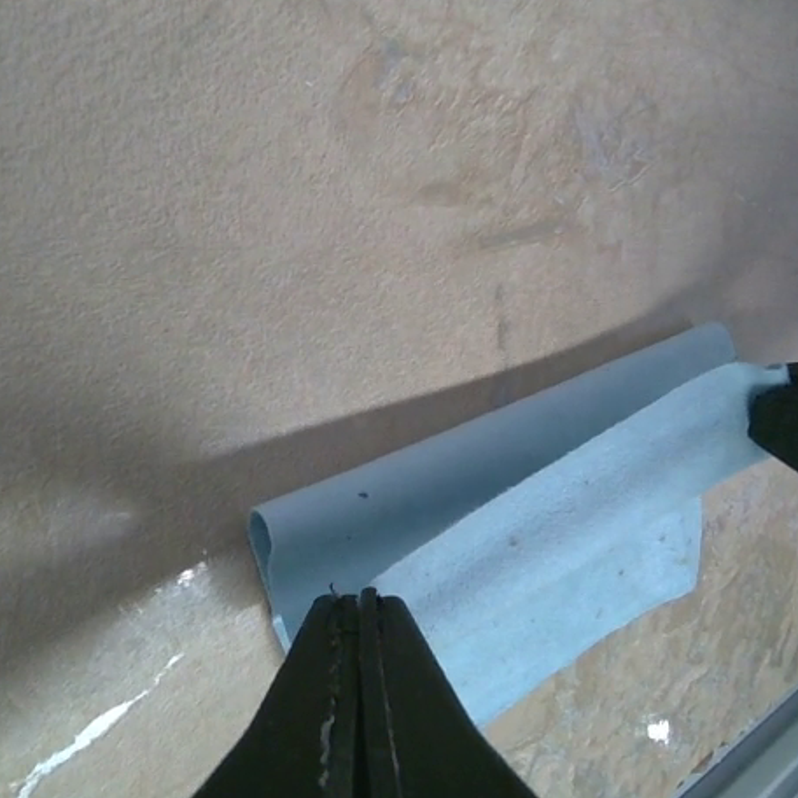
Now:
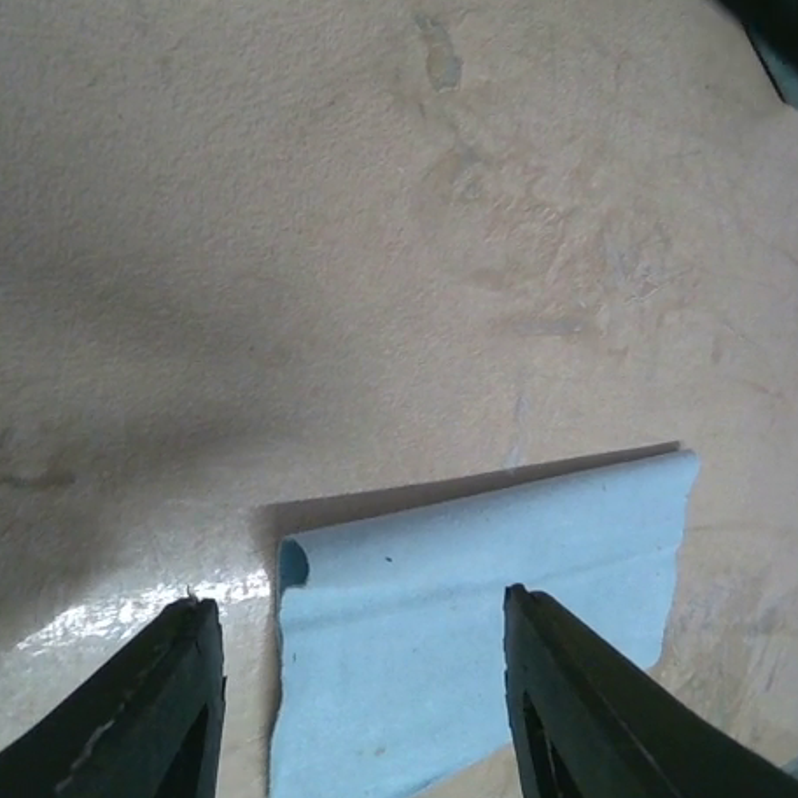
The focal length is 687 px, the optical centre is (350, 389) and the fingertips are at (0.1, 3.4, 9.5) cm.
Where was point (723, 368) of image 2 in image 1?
[737, 242]
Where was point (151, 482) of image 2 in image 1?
[79, 501]
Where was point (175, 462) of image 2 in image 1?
[103, 474]
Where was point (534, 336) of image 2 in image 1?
[508, 249]
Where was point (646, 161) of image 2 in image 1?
[616, 16]
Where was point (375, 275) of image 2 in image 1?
[301, 216]
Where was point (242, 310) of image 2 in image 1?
[144, 289]
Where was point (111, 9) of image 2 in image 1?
out of view
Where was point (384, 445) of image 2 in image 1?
[348, 405]
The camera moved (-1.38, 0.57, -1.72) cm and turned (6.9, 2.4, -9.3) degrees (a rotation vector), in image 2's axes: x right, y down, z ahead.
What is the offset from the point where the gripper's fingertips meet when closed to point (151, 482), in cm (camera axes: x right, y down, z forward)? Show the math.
In image 1: (79, 501)
Lens distortion: small
With the camera's turn undone = (79, 501) rotated by (-6.9, -2.4, 9.3) degrees = (16, 540)
Parallax in x = 16 - 151 = -135 px
Pixels from centre = 16 - 350 = -334 px
Depth = (focal length × move right - pixels from centre × move ahead) / parallax = (687 × (-1.38) - (-334) × (-1.72)) / (-135) = (-948.06 - 574.48) / (-135) = -1522.54 / (-135) = 11.3 cm
Right of the camera = (x - centre x) × depth / focal length = (151 - 350) × 11.3 / 687 = -3.3 cm
Down from the camera = (y - centre y) × depth / focal length = (482 - 389) × 11.3 / 687 = 1.5 cm
From the fingertips = (right, down, depth) - fingertips = (-3.3, 1.5, 11.3) - (0.1, 3.4, 9.5) = (-3.4, -1.9, 1.8) cm
Would closing now pinch that exact spot? no
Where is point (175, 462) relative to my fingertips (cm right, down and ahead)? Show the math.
In image 1: (103, 474)
Lens distortion: small
With the camera's turn undone = (103, 474) rotated by (-6.9, -2.4, 9.3) degrees = (47, 516)
Parallax in x = 47 - 175 = -128 px
Pixels from centre = 47 - 350 = -303 px
Depth = (focal length × move right - pixels from centre × move ahead) / parallax = (687 × (-1.38) - (-303) × (-1.72)) / (-128) = (-948.06 - 521.16) / (-128) = -1469.22 / (-128) = 11.5 cm
Right of the camera = (x - centre x) × depth / focal length = (175 - 350) × 11.5 / 687 = -2.9 cm
Down from the camera = (y - centre y) × depth / focal length = (462 - 389) × 11.5 / 687 = 1.2 cm
From the fingertips = (right, down, depth) - fingertips = (-2.9, 1.2, 11.5) - (0.1, 3.4, 9.5) = (-3.0, -2.2, 2.0) cm
Would closing now pinch that exact spot? no
